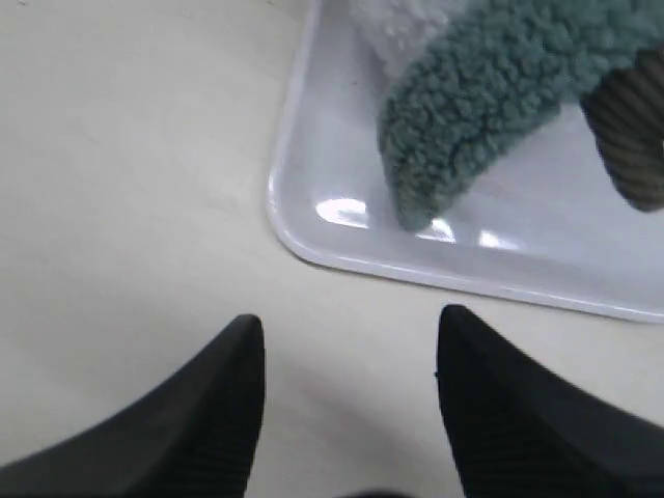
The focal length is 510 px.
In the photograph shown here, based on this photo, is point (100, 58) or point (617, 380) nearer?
point (617, 380)

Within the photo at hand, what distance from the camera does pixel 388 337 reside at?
213 millimetres

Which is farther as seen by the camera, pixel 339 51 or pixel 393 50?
pixel 339 51

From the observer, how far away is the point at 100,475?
5.6 cm

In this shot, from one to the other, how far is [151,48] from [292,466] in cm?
19.5

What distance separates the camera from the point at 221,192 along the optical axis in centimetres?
22.6

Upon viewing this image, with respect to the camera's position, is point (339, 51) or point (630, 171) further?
point (339, 51)

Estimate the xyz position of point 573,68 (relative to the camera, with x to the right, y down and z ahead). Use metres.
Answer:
(0.054, -0.036, 0.115)

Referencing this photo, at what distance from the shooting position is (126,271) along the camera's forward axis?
0.220 meters

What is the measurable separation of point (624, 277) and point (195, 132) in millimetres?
197

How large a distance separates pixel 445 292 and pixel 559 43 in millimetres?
124

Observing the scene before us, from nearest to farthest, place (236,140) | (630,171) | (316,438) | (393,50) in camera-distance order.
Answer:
(630,171) → (393,50) → (316,438) → (236,140)

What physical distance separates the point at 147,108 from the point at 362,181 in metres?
0.104

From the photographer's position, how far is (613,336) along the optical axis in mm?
213

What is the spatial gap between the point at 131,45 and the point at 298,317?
15.0cm

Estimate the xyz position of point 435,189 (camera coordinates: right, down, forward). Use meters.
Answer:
(0.030, -0.011, 0.149)

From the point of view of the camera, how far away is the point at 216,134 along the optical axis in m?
0.232

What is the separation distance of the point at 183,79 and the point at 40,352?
13.3 cm

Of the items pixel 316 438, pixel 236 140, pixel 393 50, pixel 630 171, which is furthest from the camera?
pixel 236 140

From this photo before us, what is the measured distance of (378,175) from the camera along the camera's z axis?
0.228 meters

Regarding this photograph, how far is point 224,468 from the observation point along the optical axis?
8.5cm

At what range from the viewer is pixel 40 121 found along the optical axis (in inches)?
9.24

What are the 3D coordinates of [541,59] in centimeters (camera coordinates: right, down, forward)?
(4.8, -3.8, 11.7)
